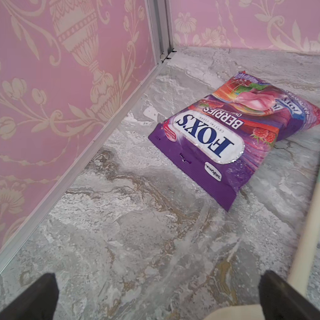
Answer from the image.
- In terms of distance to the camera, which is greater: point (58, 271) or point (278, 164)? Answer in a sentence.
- My answer is point (278, 164).
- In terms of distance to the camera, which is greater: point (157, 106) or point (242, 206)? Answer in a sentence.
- My answer is point (157, 106).
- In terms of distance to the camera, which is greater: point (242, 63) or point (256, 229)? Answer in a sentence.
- My answer is point (242, 63).
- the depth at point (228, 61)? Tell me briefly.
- 0.370 m from the camera.
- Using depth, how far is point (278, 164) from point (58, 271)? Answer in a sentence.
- It comes to 0.242 m.
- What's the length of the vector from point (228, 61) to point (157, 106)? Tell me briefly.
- 0.157 m
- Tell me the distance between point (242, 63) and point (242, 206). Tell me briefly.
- Just about 0.259 m.
